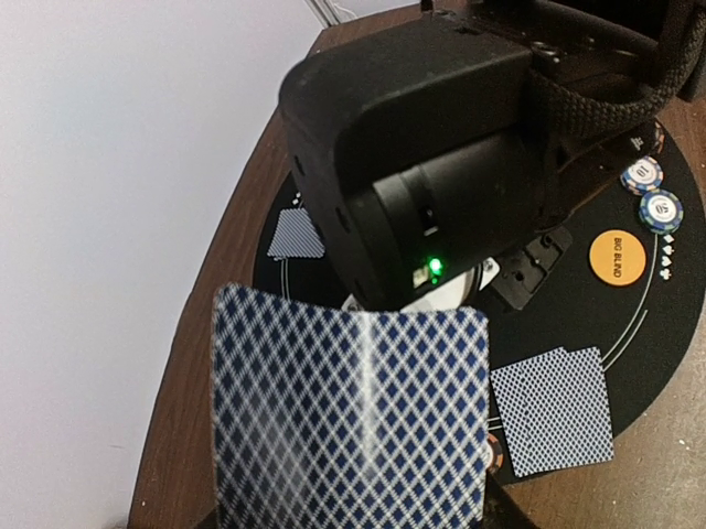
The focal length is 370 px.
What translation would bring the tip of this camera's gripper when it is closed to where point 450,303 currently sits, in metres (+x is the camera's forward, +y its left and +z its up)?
(0.079, -0.040, 0.040)

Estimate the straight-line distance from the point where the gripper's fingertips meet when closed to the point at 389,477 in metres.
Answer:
0.034

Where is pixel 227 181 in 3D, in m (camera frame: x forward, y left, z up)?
(0.535, 0.208, 0.146)

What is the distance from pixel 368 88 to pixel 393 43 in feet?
0.086

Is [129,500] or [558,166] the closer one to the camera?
[558,166]

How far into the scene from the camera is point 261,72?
1.842 feet

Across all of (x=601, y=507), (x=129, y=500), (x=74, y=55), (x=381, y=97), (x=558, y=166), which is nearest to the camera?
(x=381, y=97)

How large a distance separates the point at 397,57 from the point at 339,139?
0.028m

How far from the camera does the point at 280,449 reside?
0.197 feet

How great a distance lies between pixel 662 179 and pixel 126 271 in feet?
1.989

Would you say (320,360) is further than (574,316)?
No

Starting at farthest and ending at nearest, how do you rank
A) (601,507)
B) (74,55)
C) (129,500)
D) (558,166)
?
(129,500)
(74,55)
(601,507)
(558,166)

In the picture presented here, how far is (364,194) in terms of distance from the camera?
0.075 m

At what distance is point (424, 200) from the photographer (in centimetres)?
7.8

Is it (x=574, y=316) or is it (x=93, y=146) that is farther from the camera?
(x=93, y=146)

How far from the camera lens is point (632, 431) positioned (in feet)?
0.666

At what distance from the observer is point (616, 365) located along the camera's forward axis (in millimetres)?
226

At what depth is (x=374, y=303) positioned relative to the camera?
9.4 cm

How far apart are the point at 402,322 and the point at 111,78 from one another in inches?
20.25

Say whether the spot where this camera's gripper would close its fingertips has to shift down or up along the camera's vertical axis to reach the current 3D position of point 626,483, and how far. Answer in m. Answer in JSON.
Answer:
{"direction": "down", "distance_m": 0.095}

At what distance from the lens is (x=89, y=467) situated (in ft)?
1.195

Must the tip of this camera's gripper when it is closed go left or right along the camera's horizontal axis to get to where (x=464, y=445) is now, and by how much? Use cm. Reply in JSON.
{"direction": "right", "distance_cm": 1.9}

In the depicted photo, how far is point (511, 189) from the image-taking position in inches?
3.35

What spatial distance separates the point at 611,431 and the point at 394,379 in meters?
0.237

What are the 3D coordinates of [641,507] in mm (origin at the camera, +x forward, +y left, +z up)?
(177, -198, -164)

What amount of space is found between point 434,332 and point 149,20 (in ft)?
1.898

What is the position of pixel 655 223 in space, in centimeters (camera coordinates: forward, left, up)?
(23.6, -23.8, 4.3)
